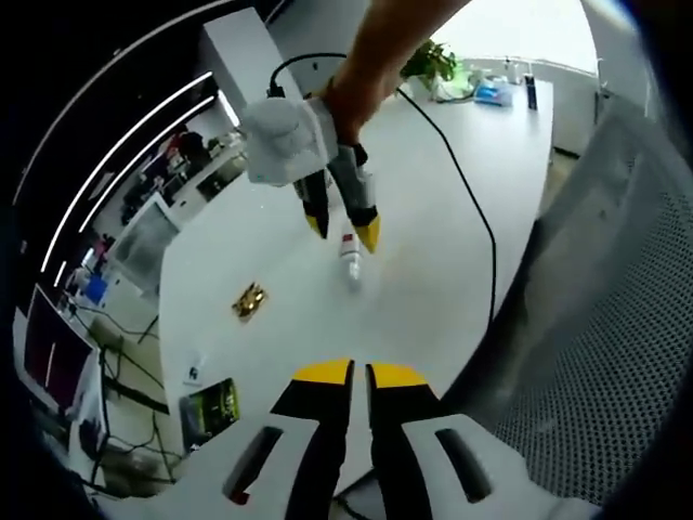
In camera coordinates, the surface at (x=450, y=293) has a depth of 24 cm.
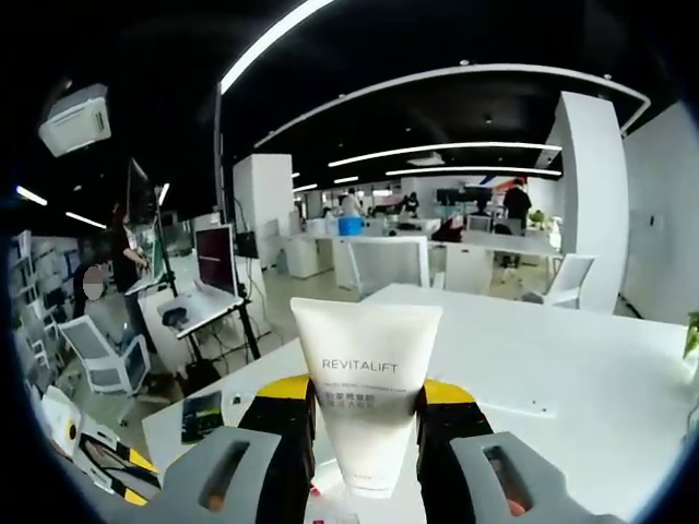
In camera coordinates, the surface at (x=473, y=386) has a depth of 43 cm.
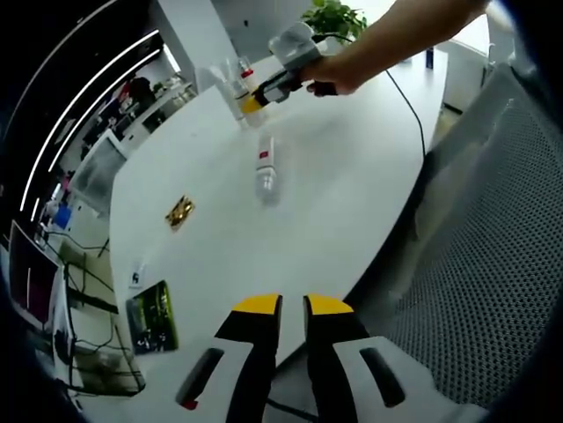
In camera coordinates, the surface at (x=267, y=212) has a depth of 26 cm.
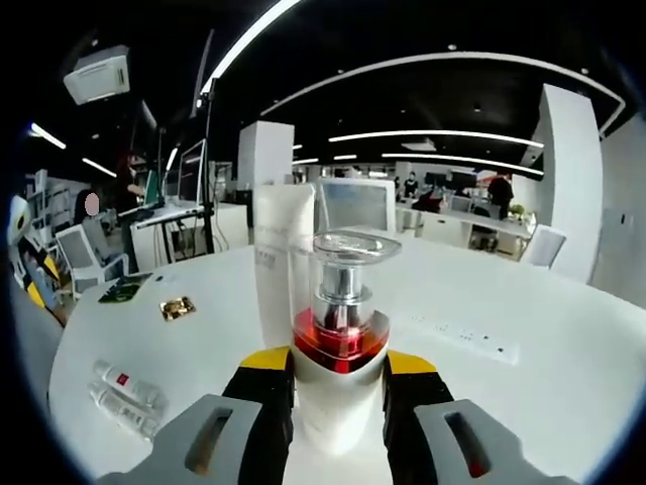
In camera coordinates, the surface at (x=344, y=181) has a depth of 105 cm.
